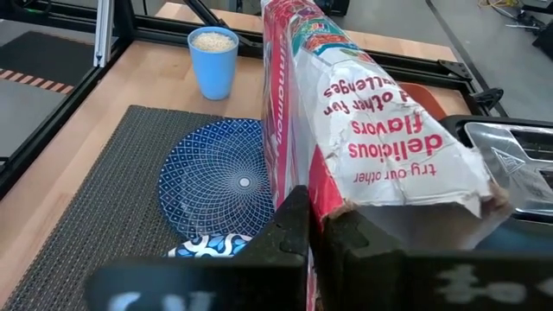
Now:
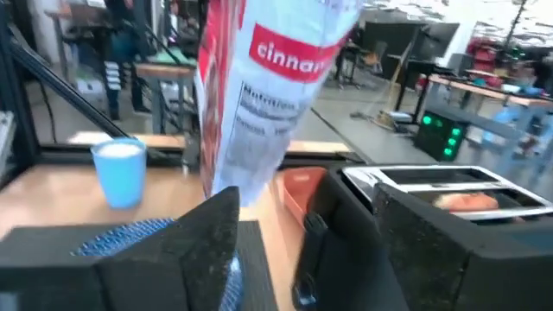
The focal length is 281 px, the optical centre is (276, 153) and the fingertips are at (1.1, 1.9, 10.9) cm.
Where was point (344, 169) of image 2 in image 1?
[467, 124]
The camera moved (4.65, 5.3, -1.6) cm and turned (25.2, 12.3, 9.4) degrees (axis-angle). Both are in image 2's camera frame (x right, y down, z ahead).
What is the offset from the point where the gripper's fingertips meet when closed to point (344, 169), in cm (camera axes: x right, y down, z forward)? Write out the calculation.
Match in image 1: (467, 124)
Lens distortion: small
Corrected for the turn = (467, 124) rotated by (-25.2, -12.3, -9.4) degrees = (396, 223)
Disparity in y = 223 - 169 = 54 px
Pixels from centre = 223 - 153 = 70 px
Depth = (focal length * move down - pixels from centre * move ahead) / disparity = (281 * 5.3 - 70 * (-1.6)) / 54 = (1489.3 - (-112)) / 54 = 1601.3 / 54 = 29.7 cm
Right of the camera = (x - centre x) * depth / focal length = (344 - 276) * 29.7 / 281 = 7.2 cm
Down from the camera = (y - centre y) * depth / focal length = (169 - 153) * 29.7 / 281 = 1.7 cm
Offset = (right, down, depth) - fingertips = (7.2, 1.7, 29.7) - (1.1, 1.9, 10.9) = (6.1, -0.2, 18.8) cm
Between the fingers? no
